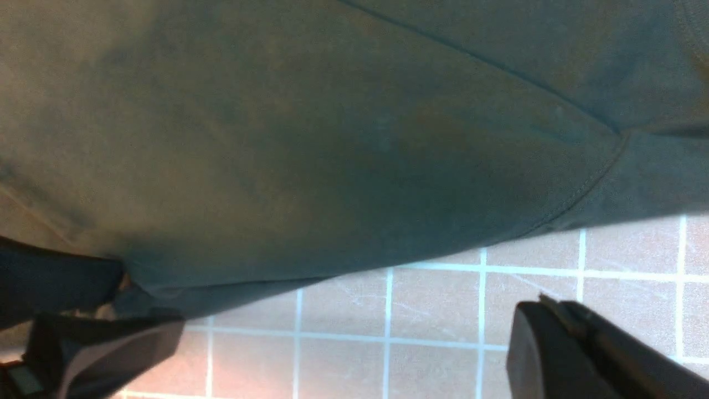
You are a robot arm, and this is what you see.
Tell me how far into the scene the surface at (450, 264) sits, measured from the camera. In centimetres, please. That's 27.3 centimeters.
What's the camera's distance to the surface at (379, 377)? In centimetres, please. Its depth is about 27.3 centimeters.
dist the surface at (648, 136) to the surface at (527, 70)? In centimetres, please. Looks like 6.9 centimeters.
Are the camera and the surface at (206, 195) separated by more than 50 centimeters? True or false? False.
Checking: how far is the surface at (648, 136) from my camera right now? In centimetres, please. Somewhere near 25.5 centimeters.
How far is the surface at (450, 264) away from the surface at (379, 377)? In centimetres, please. I get 7.3 centimeters.
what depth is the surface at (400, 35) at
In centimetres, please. Estimated at 26.6 centimeters.
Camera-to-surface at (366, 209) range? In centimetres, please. It's about 26.9 centimeters away.
